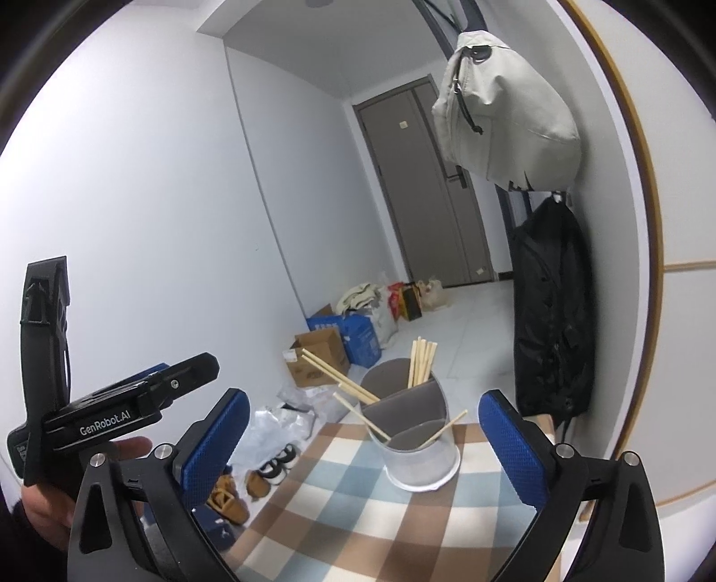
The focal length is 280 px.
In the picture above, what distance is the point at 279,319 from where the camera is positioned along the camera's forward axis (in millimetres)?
1422

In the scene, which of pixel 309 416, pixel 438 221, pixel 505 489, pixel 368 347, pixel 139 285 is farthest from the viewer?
pixel 438 221

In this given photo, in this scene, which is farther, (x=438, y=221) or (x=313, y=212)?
(x=438, y=221)

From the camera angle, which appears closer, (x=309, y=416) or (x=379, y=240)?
(x=309, y=416)

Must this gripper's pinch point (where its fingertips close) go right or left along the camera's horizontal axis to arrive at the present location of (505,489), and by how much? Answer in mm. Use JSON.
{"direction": "right", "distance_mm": 192}

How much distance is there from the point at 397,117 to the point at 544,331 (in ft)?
8.48

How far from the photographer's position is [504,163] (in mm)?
328

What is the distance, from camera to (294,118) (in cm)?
164.8

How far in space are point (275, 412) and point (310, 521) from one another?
3.117 feet

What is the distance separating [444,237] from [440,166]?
0.68 meters

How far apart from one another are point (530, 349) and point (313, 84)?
2.70 metres

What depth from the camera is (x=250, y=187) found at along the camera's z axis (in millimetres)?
1312

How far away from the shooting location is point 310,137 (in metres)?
1.80

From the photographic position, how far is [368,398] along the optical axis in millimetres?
368

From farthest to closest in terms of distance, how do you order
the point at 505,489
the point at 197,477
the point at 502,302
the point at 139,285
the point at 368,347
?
the point at 502,302
the point at 368,347
the point at 139,285
the point at 505,489
the point at 197,477

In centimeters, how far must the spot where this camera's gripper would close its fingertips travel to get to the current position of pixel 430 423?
24.4

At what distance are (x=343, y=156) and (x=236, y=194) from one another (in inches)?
51.11

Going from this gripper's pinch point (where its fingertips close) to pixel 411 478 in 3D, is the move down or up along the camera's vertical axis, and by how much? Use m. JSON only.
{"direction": "down", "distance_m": 0.197}

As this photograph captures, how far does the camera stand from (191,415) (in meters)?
0.92

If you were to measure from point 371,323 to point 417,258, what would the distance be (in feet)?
4.30

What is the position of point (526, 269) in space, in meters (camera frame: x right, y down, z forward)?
(0.271, -0.070, 0.403)

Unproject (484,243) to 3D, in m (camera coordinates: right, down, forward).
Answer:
(1.095, -0.623, 2.320)

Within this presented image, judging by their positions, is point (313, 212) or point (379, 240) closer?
point (313, 212)

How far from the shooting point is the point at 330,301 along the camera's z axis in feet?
5.99

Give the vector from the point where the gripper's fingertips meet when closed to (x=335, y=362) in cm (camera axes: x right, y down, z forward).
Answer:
(-14.4, 20.8, 116.4)

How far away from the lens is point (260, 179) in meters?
1.37

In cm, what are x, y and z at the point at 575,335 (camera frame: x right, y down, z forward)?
(35.6, 4.0, 36.6)
